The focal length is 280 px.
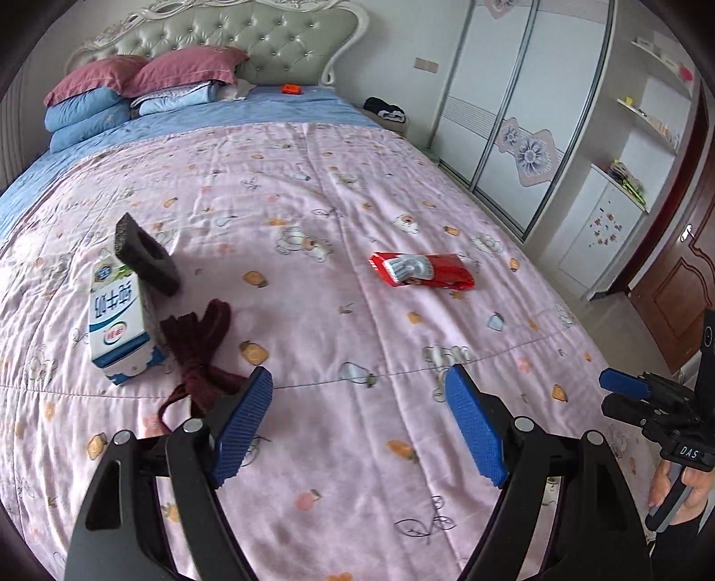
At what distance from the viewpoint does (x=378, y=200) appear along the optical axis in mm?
366

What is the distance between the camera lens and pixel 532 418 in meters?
0.178

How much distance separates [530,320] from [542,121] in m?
1.480

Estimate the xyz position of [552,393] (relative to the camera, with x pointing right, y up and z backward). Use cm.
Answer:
(18.0, -8.8, -19.8)

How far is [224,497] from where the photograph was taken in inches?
4.43

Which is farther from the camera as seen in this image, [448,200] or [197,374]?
[448,200]

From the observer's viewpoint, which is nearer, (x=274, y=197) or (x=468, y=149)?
(x=274, y=197)

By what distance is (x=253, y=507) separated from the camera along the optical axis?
0.372ft

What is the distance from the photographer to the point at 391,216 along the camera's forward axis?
0.345 m

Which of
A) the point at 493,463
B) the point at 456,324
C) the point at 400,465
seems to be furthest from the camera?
the point at 456,324

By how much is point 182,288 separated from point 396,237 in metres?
0.231

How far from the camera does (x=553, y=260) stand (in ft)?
4.379

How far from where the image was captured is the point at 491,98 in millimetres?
1268

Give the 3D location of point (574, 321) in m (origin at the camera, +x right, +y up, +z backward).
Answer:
(0.286, -0.030, -0.284)

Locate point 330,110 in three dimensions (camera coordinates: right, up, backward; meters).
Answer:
(-0.107, 0.715, -0.865)

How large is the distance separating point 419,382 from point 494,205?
1683 millimetres

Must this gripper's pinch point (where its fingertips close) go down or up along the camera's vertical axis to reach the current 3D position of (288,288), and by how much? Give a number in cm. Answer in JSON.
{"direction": "up", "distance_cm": 4.4}

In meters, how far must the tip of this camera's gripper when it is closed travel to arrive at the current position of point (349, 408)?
0.052

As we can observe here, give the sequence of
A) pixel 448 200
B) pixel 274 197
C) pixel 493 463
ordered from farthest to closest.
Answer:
pixel 448 200 → pixel 274 197 → pixel 493 463

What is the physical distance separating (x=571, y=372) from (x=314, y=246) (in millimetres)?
304

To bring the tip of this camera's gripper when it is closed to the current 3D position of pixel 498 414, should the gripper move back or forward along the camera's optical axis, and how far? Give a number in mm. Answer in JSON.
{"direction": "back", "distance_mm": 53}

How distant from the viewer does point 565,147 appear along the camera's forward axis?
0.934m

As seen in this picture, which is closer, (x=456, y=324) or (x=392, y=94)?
(x=456, y=324)

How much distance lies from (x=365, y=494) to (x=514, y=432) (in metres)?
0.106

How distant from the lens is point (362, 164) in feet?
1.491

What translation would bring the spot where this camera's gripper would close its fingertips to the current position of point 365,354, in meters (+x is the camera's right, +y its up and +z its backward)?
(0.005, -0.005, -0.067)

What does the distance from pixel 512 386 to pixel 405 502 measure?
0.131 m
